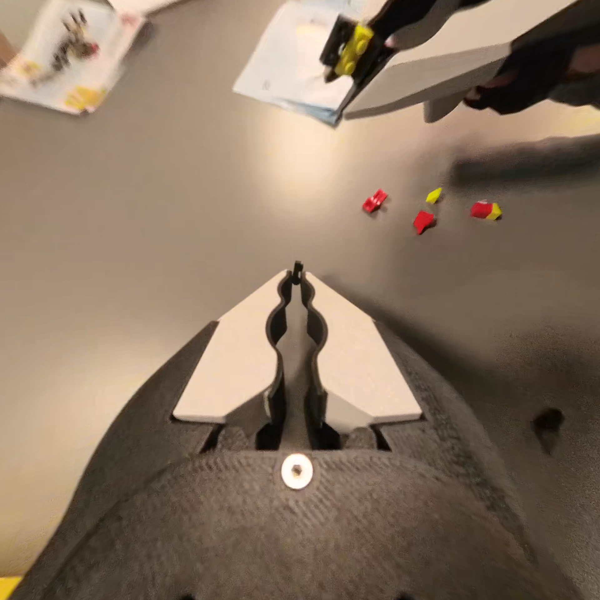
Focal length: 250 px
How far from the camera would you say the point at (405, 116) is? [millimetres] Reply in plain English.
The camera is separated from the point at (405, 116) by 215 millimetres.
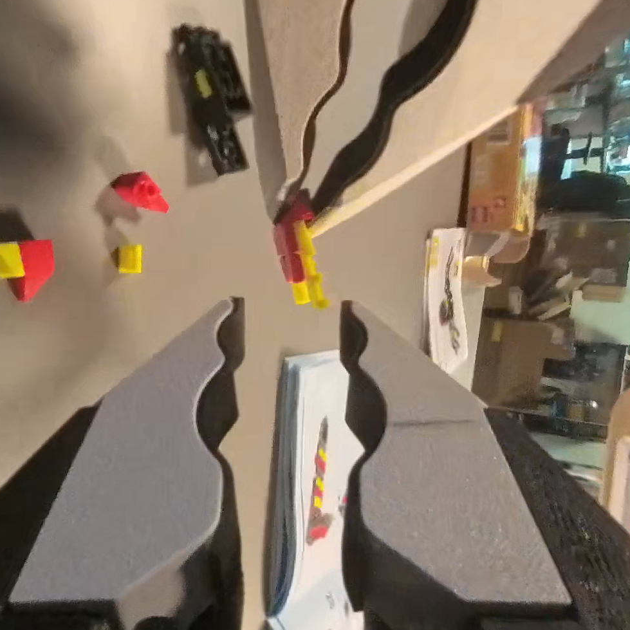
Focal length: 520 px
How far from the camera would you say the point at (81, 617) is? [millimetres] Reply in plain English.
The camera is separated from the point at (81, 617) by 59 millimetres.
